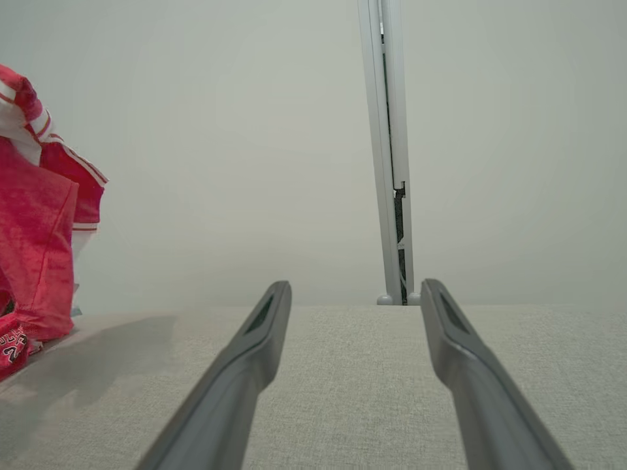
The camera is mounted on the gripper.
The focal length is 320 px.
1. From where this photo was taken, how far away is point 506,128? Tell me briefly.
Measured from the camera, point 506,128 is 550 millimeters away.
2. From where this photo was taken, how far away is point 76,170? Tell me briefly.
Measured from the camera, point 76,170 is 376 millimeters away.
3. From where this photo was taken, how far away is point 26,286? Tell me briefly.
Measured from the camera, point 26,286 is 326 millimeters away.
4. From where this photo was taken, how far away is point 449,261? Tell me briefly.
Measured from the camera, point 449,261 is 671 millimeters away.
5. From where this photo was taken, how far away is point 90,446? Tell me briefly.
Measured from the camera, point 90,446 is 293 millimeters away.
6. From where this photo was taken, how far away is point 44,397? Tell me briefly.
Measured from the camera, point 44,397 is 379 millimeters away.
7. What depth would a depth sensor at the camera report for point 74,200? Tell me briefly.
Point 74,200 sits 368 millimeters from the camera.
